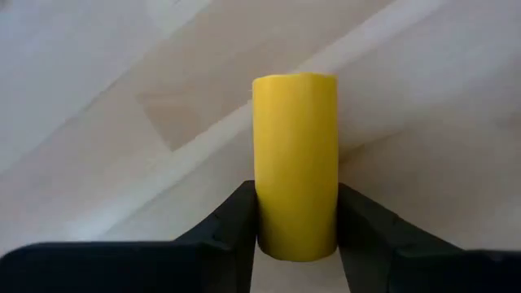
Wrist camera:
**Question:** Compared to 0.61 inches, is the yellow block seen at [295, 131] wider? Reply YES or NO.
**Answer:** YES.

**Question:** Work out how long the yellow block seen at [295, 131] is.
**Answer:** 6.1 centimeters.

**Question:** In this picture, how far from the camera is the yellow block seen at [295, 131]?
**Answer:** 8.4 centimeters.

